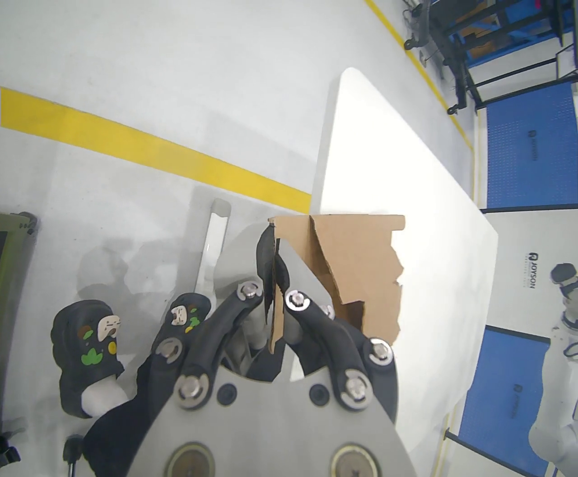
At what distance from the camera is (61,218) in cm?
53.4

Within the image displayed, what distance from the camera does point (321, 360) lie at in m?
0.07

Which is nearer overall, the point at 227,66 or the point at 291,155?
the point at 227,66

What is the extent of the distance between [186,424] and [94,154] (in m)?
0.77

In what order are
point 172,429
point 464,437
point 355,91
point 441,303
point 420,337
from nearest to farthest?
point 172,429, point 355,91, point 420,337, point 441,303, point 464,437

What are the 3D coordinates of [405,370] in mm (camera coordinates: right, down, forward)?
(214, 212, 345)

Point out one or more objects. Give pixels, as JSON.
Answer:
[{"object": "carton", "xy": [356, 271]}]

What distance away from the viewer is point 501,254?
8.064ft

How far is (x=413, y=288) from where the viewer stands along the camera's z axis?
337 millimetres

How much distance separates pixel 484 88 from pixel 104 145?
416.8cm

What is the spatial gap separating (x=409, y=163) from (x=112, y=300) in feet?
2.54

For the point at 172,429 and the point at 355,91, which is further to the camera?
the point at 355,91

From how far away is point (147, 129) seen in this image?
0.65 m

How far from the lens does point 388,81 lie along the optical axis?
56.51 inches

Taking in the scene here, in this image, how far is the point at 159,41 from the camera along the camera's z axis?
0.65 metres

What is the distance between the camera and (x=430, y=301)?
39.3cm

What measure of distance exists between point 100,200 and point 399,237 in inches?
28.66

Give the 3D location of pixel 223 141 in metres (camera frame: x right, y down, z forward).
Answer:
(-0.193, -0.368, 0.781)
